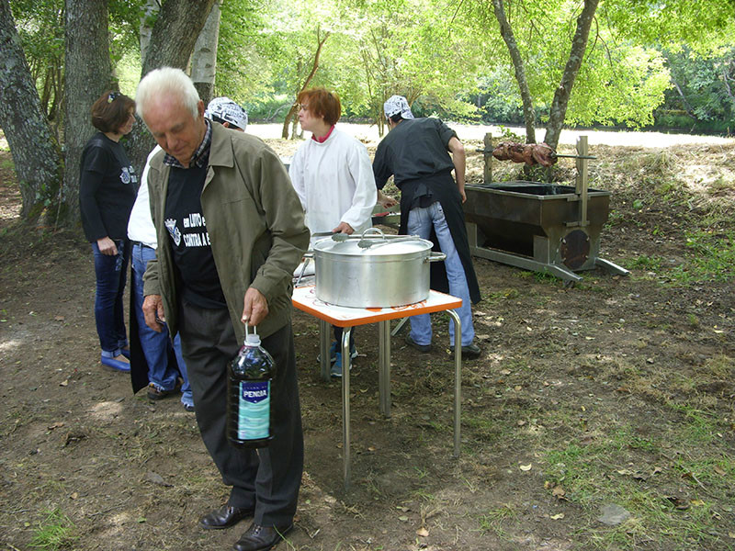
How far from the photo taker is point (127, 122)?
4668 mm

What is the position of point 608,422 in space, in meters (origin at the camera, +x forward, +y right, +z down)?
(4.19, 1.48, 0.91)

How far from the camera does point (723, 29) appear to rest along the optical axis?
11.5 m

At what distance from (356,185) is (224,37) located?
1292 centimetres

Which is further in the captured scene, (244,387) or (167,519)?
(167,519)

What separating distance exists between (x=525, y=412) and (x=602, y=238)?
5.84 m

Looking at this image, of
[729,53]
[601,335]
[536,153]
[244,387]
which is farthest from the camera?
[729,53]

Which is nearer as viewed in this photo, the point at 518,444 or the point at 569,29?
the point at 518,444

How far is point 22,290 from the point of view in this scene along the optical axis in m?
7.52

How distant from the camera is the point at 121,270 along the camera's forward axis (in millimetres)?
5008

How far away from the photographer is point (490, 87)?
2770 cm

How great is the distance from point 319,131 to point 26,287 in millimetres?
4752

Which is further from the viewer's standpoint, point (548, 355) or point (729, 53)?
point (729, 53)

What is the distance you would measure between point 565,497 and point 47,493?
2.62 m

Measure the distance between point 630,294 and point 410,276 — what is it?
14.5 ft

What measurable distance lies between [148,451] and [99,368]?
1582 millimetres

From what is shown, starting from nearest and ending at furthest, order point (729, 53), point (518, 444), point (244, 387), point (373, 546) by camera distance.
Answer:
point (244, 387) → point (373, 546) → point (518, 444) → point (729, 53)

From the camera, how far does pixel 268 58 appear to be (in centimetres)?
2948

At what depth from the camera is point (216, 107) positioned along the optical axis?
4.18m

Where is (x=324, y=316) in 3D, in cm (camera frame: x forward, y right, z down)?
(337, -21, 20)

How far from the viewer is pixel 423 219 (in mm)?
5289

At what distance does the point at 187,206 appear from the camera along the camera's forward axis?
102 inches

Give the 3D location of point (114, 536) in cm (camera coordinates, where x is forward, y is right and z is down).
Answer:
(312, -116, 120)
